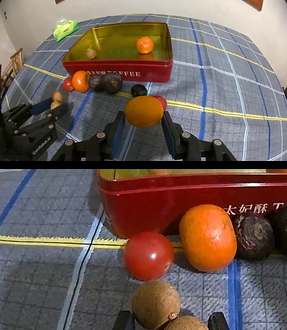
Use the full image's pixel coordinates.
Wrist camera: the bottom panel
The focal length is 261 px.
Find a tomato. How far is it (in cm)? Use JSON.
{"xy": [148, 255], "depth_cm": 15.1}
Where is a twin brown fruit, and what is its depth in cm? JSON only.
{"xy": [156, 305], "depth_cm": 11.2}
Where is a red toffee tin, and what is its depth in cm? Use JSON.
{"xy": [236, 202], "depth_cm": 16.9}
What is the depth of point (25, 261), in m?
0.180
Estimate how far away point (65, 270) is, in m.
0.173
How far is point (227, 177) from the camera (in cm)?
15.4
